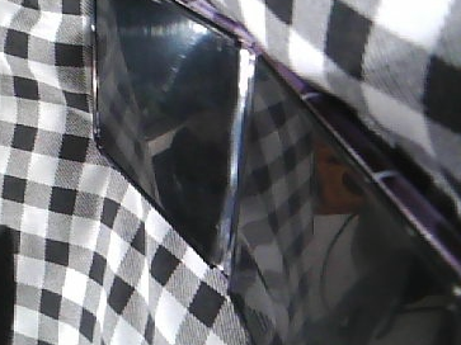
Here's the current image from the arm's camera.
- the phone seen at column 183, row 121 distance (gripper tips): 2.4 in
